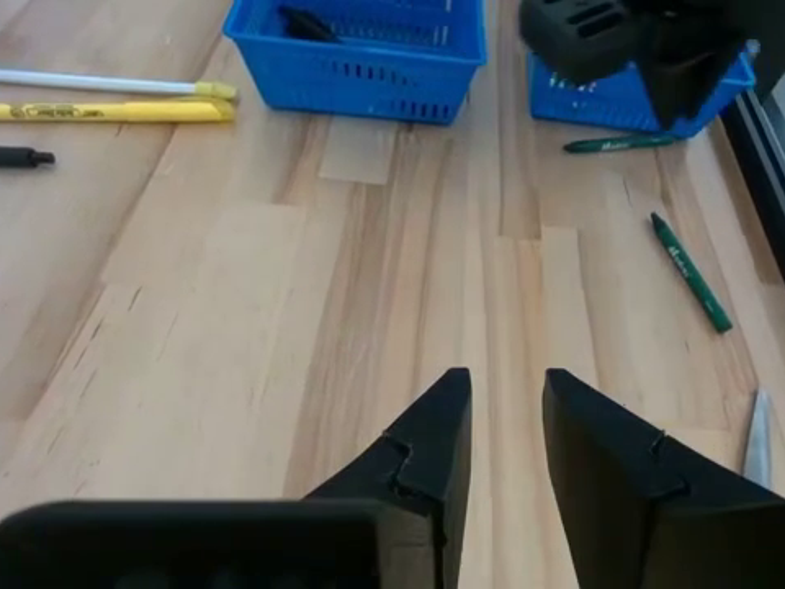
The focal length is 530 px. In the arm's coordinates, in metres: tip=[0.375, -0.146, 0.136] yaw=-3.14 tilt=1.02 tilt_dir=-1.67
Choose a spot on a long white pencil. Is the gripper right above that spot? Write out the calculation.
Long white pencil: pixel (10, 79)
Going straight down, the gripper lands at: (434, 543)
Offset right in the image ~ -0.277 m
Offset up in the image ~ 0.255 m
Image right, in the arm's axes = (cos(yaw), sin(yaw)) = (cos(-3.14), sin(-3.14)) = (-1.000, -0.002)
Image up, in the arm's axes = (-sin(yaw), cos(yaw)) = (0.002, -1.000)
Move = offset right * image right + offset up * image up = -0.277 * (-1.000, -0.002) + 0.255 * (0.002, -1.000) = (0.278, -0.254) m
New position = tip + move = (0.375, -0.146) + (0.278, -0.254) = (0.653, -0.400) m
Length of the move = sqrt(0.278**2 + (-0.254)**2) = 0.377 m
Lined up (within 0.02 m)? 0.377 >= 0.02, so no
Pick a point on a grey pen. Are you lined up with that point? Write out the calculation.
Grey pen: pixel (758, 444)
Going straight down, the gripper lands at: (434, 543)
Offset right in the image ~ 0.158 m
Offset up in the image ~ 0.050 m
Image right, in the arm's axes = (cos(yaw), sin(yaw)) = (cos(-3.14), sin(-3.14)) = (-1.000, -0.002)
Image up, in the arm's axes = (-sin(yaw), cos(yaw)) = (0.002, -1.000)
Move = offset right * image right + offset up * image up = 0.158 * (-1.000, -0.002) + 0.050 * (0.002, -1.000) = (-0.158, -0.050) m
New position = tip + move = (0.375, -0.146) + (-0.158, -0.050) = (0.217, -0.196) m
Length of the move = sqrt((-0.158)**2 + (-0.050)**2) = 0.166 m
Lined up (within 0.02 m)? 0.166 >= 0.02, so no
